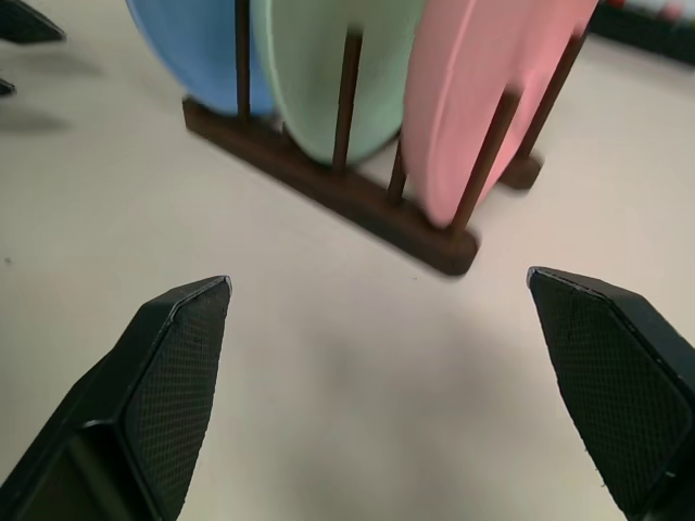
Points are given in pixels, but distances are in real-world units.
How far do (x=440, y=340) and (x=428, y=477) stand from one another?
0.059 m

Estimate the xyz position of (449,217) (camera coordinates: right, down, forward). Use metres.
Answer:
(0.052, -0.021, 0.210)

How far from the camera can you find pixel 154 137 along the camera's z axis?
278 mm

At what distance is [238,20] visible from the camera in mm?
225

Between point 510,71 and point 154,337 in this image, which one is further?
point 510,71

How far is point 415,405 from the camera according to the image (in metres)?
0.169

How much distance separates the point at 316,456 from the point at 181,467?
0.302 feet

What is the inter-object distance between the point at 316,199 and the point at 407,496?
158mm

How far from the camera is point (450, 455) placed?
0.156 meters

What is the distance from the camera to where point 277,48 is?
0.183 meters

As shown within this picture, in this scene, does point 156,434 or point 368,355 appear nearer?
point 156,434

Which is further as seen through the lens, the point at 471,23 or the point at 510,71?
the point at 510,71

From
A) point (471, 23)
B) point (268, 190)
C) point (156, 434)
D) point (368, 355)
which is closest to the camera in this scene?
point (156, 434)

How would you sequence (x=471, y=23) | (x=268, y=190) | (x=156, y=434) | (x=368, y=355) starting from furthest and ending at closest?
(x=268, y=190)
(x=368, y=355)
(x=471, y=23)
(x=156, y=434)

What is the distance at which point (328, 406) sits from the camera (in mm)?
168

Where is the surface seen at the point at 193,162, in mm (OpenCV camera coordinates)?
(-92, -61, 265)

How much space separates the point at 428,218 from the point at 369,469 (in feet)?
0.404

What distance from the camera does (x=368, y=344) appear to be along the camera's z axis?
18.7 cm

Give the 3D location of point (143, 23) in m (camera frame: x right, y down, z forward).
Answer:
(-0.099, -0.119, 0.212)

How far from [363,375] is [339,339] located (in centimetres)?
1.9

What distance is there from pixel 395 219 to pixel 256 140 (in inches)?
3.92

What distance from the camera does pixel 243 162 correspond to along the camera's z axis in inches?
10.47

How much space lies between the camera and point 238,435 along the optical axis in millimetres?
156
